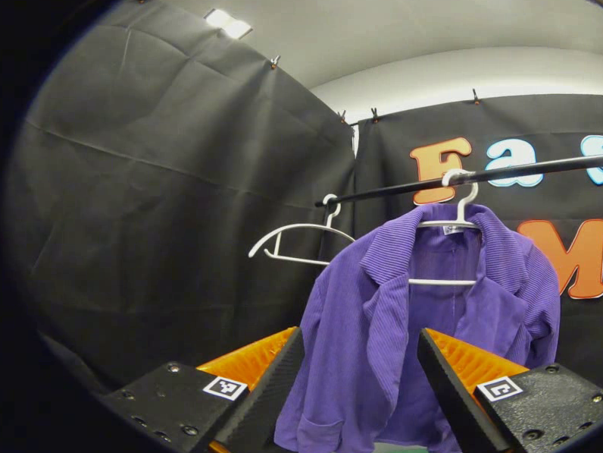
* **the surface at [276, 182] compared to the surface at [195, 319], nearer:** the surface at [195, 319]
* **distance between the surface at [458, 322] and the surface at [452, 125]:** 40.7 inches
* **nearest to cam (the surface at [275, 100]|the surface at [345, 198]):** the surface at [345, 198]
* **distance the surface at [275, 100] to the surface at [345, 198]:** 24.1 inches
* **Euclidean the surface at [195, 319]–the surface at [276, 182]:** 22.6 inches
* **measured depth of the surface at [458, 322]:** 10.6 inches
* **the surface at [240, 117] depth estimate:** 28.8 inches
